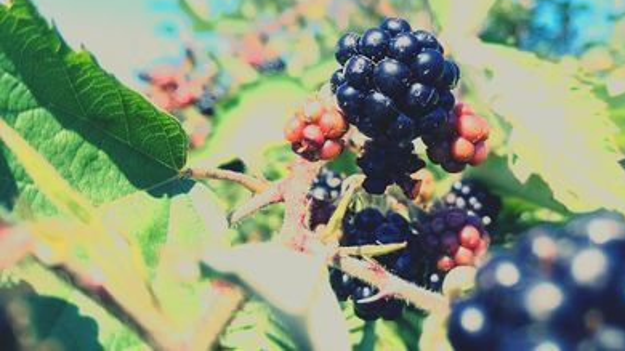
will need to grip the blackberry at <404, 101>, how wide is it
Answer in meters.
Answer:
0.019 m.
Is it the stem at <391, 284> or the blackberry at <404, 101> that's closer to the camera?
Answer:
The stem.
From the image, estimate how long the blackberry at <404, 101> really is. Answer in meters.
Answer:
0.028 m.
